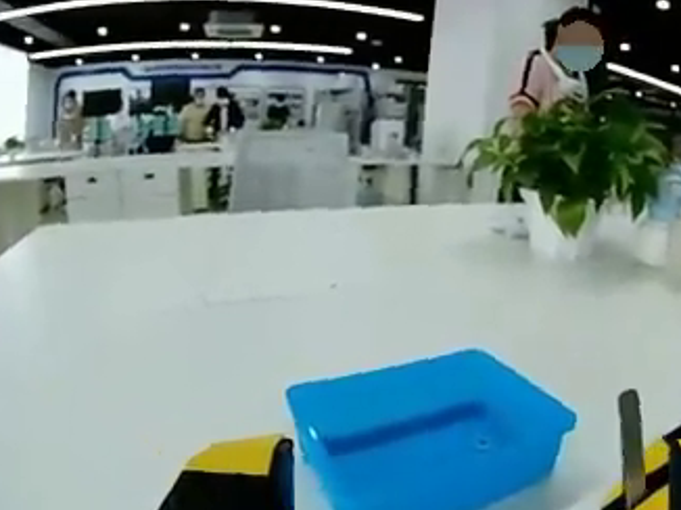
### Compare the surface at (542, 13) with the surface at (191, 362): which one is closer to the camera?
the surface at (191, 362)

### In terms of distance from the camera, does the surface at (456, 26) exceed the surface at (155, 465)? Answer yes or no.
yes

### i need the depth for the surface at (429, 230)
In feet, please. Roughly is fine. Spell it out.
three feet

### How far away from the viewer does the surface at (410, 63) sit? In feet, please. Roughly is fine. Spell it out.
sixteen feet

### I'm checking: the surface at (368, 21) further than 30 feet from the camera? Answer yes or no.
no

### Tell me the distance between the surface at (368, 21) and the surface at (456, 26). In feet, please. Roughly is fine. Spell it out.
six feet

